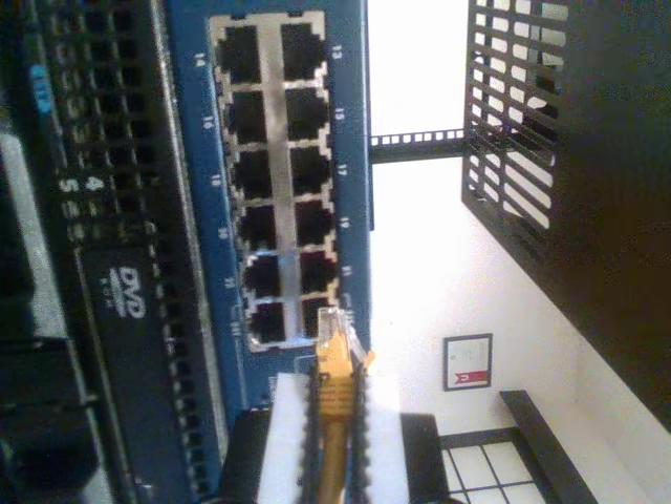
Next, the distance between the surface at (651, 336) and the surface at (238, 292). Round it. The direct distance between the surface at (651, 336) and the surface at (238, 292) works out to 23 centimetres.
Can you see the blue rack-mounted switch? Yep
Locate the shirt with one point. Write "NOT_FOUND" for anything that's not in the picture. NOT_FOUND
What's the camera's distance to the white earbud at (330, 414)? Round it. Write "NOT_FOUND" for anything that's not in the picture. NOT_FOUND
How far into the scene is the surface at (348, 187), counting from the camera? Round it. The photo places the surface at (348, 187) at a depth of 16 centimetres.
